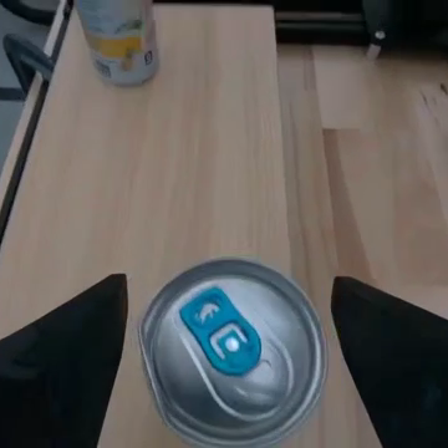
Q1. I need the distance from the fingertips to the blue-topped can seen at <233, 344>.
A1. ~1.2 centimeters

